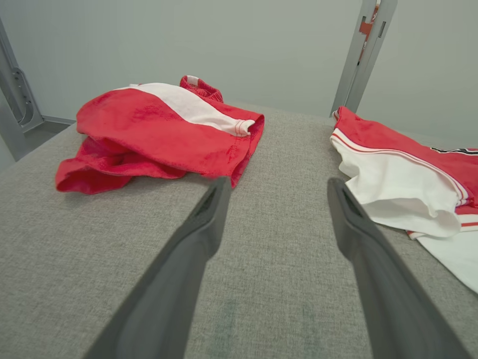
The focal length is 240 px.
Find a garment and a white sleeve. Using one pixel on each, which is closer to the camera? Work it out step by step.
Garment: pixel (164, 130), depth: about 24.4 cm
White sleeve: pixel (407, 197), depth: about 20.6 cm
Depths: 20.6 < 24.4
Closer to the camera: white sleeve
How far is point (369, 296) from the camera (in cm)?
6.6
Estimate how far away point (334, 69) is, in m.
0.64
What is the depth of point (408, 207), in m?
0.21
